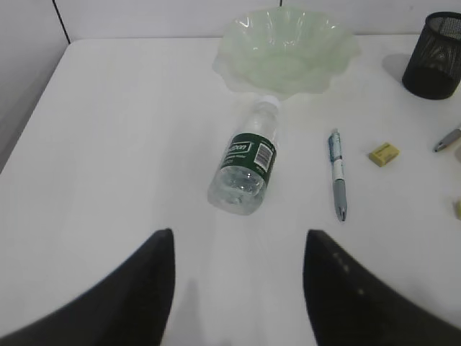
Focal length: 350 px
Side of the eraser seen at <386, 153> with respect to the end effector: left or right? right
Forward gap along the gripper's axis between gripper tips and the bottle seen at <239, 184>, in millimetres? 243 millimetres
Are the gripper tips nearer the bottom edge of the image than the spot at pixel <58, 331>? no
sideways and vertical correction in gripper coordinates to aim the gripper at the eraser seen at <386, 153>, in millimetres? 193 millimetres right, 81 millimetres down
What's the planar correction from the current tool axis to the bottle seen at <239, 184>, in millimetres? 6 millimetres right, 87 millimetres down
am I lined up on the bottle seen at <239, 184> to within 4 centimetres no
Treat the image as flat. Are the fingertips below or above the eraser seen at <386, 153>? below
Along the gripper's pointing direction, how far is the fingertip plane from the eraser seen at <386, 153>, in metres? 0.324 metres
